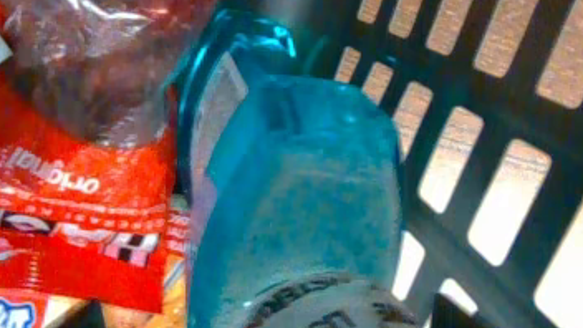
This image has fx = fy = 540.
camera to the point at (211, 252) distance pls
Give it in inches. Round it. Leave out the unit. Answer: 4
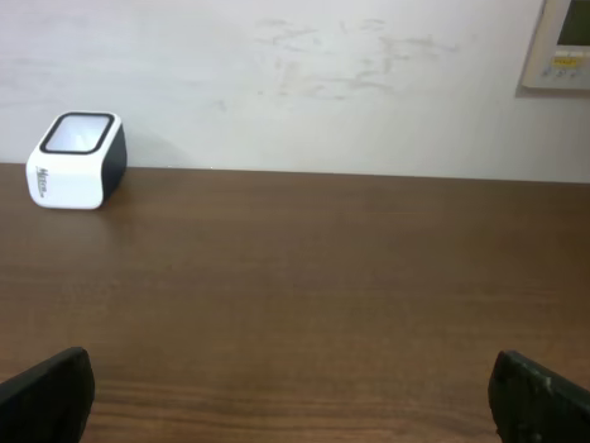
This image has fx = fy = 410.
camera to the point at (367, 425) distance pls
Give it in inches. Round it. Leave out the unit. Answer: 11
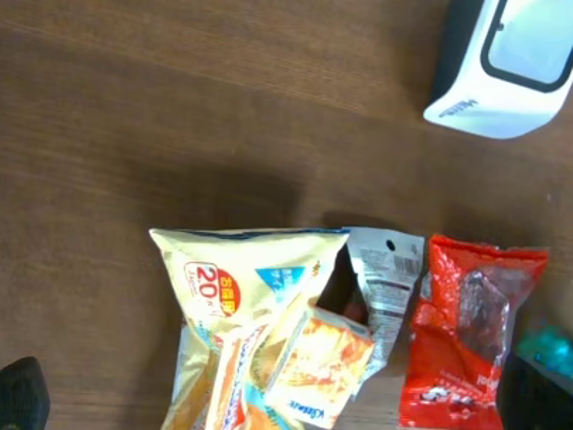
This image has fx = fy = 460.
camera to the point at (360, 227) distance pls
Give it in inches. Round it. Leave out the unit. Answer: 14
